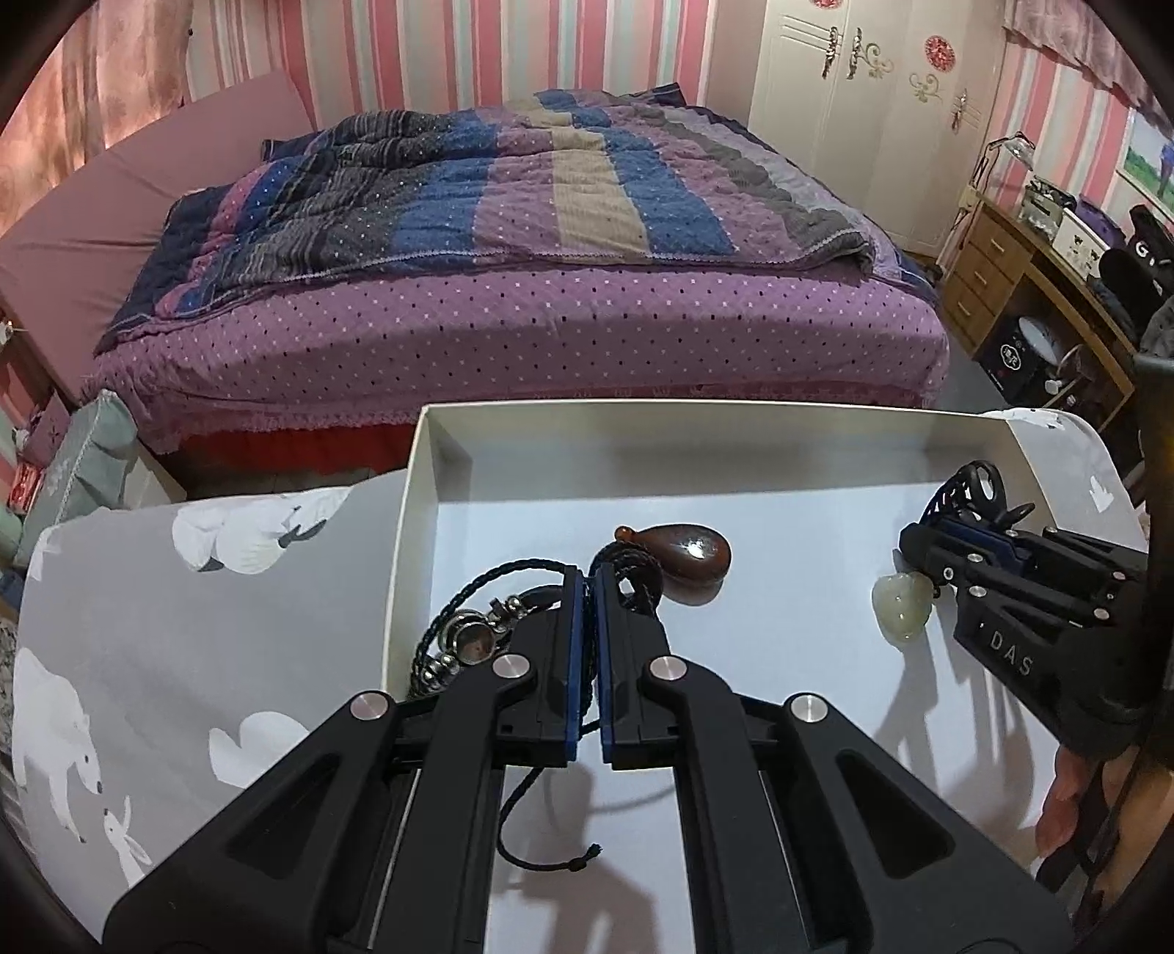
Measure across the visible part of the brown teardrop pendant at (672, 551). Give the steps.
Real size ~ 2.0 cm
Edge pixels: (672, 525), (672, 579)
Size in the image = 579 - 525 = 54 px
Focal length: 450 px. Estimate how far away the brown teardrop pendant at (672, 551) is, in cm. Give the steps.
Depth = focal length * real size / size in the image = 450 * 2.0 / 54 = 16.7 cm
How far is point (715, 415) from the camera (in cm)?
17.4
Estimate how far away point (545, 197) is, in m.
0.830
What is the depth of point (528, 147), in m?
1.043
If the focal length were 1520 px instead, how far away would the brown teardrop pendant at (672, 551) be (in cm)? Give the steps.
Depth = focal length * real size / size in the image = 1520 * 2.0 / 54 = 56.3 cm
